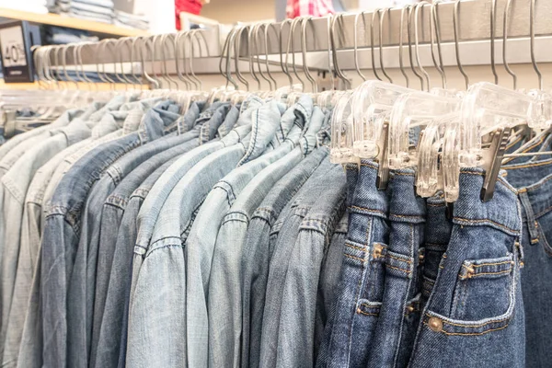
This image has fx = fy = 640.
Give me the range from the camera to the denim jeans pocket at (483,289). 55.2 cm.
